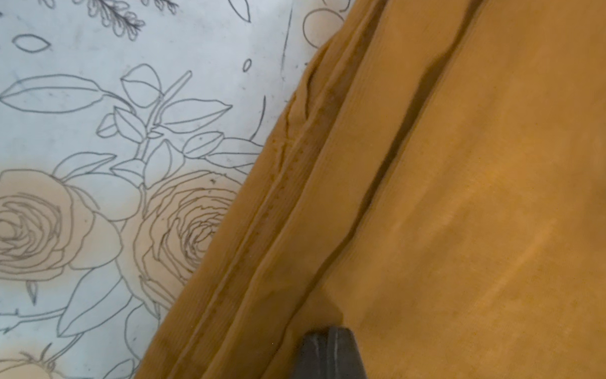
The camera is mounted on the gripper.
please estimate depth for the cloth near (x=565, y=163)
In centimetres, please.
9.9
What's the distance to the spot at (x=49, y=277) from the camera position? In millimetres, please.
92
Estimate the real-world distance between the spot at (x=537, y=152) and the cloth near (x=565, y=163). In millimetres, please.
12
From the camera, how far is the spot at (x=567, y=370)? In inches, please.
4.6
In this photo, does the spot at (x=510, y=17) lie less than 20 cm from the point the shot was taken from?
yep
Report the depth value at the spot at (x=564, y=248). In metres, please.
0.107
